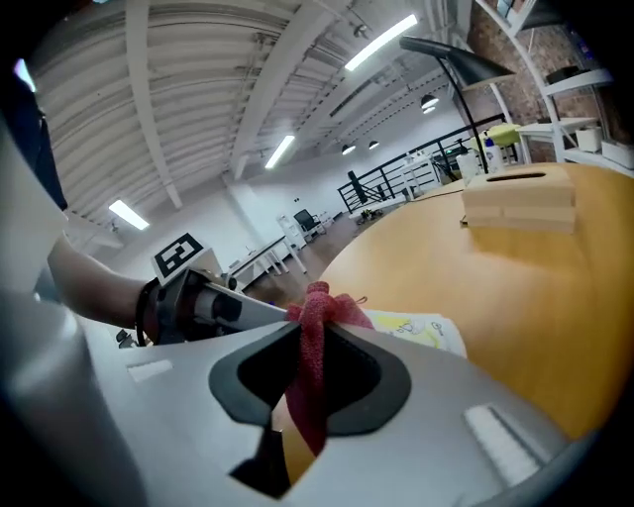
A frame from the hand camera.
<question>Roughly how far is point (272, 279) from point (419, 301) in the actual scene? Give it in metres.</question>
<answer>Approximately 3.103 m.</answer>
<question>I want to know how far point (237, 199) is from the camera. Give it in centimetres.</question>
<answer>About 334.9 cm from the camera.</answer>
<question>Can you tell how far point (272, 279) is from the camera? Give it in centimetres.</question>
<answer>Looks like 306.2 cm.</answer>
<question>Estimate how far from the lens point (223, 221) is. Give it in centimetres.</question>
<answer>About 321.6 cm.</answer>
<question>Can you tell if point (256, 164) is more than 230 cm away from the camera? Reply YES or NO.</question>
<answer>YES</answer>
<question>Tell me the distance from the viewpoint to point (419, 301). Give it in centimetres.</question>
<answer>Point (419, 301) sits about 19.7 cm away.</answer>
